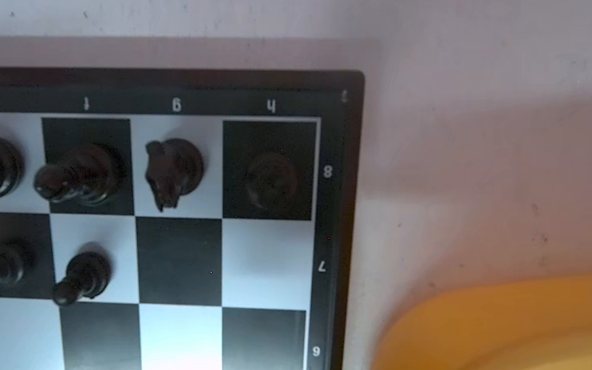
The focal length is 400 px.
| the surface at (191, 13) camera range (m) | 0.147 |
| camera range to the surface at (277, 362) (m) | 0.147 |
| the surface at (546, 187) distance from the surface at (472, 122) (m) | 0.037 |
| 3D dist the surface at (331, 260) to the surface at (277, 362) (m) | 0.043 |
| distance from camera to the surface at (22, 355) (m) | 0.140 |
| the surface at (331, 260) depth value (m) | 0.144 |
